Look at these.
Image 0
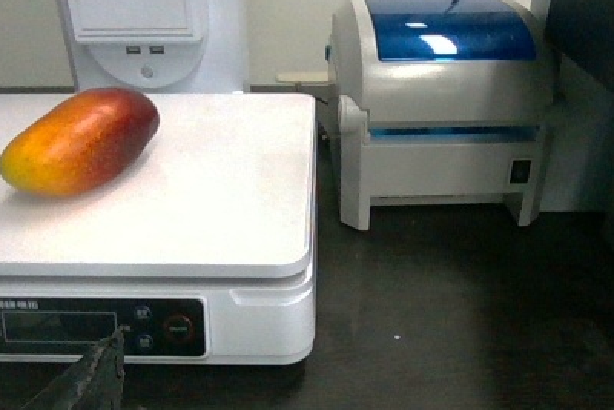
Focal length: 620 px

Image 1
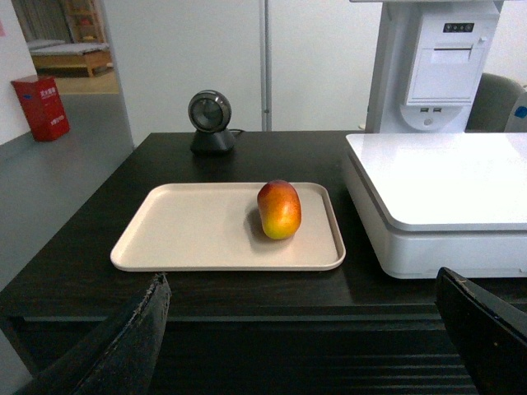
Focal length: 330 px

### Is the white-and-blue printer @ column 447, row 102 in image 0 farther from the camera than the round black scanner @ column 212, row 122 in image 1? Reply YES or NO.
NO

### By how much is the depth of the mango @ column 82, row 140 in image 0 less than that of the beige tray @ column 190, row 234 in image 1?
8.6 centimetres

